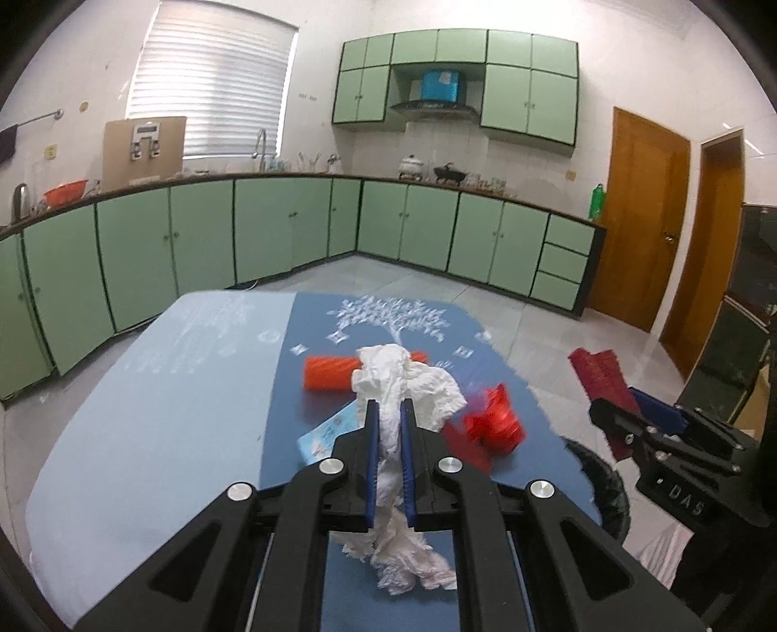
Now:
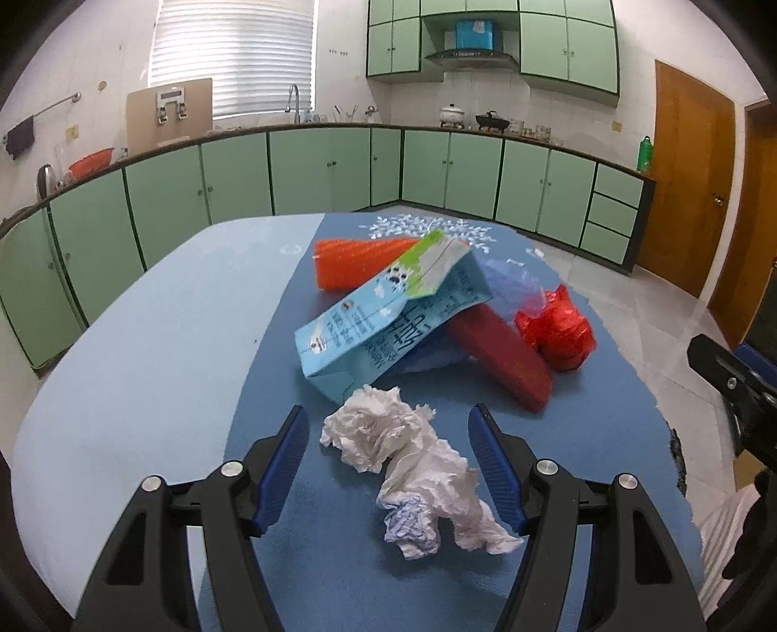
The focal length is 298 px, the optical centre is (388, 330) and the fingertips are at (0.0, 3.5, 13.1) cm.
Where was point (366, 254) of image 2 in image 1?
[347, 370]
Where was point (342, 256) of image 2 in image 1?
[328, 372]
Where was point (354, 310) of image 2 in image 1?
[344, 425]
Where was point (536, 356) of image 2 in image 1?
[478, 448]
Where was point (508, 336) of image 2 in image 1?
[456, 437]
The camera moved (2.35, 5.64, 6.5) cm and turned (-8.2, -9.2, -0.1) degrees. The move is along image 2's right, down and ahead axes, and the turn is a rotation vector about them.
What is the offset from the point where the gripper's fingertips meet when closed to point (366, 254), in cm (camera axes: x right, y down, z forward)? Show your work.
Same point in image 1: (347, 370)
Lens distortion: small
Without the rotation = (347, 370) rotated by (8.2, 9.2, 0.1) degrees = (395, 327)
Disparity in y = 327 - 254 = 73 px
Pixels from centre = 327 - 330 = -3 px
Depth = (focal length × move down - pixels from centre × move ahead) / disparity = (298 × 5.64 - (-3) × 6.5) / 73 = (1680.72 - (-19.5)) / 73 = 1700.22 / 73 = 23.3 cm
Right of the camera ≈ -1.8 cm
Down from the camera ≈ -6.2 cm
Offset = (right, down, depth) - fingertips = (-1.8, -6.2, 23.3) - (0.0, 3.5, 13.1) = (-1.8, -9.7, 10.2) cm
Between the fingers? no
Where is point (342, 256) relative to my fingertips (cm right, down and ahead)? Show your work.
Same point in image 1: (328, 372)
Lens distortion: small
Without the rotation = (328, 372) rotated by (8.2, 9.2, 0.1) degrees = (377, 329)
Disparity in y = 329 - 256 = 73 px
Pixels from centre = 329 - 330 = -1 px
Depth = (focal length × move down - pixels from centre × move ahead) / disparity = (298 × 5.64 - (-1) × 6.5) / 73 = (1680.72 - (-6.5)) / 73 = 1687.22 / 73 = 23.1 cm
Right of the camera ≈ -3.8 cm
Down from the camera ≈ -5.9 cm
Offset = (right, down, depth) - fingertips = (-3.8, -5.9, 23.1) - (0.0, 3.5, 13.1) = (-3.8, -9.4, 10.0) cm
Between the fingers? no
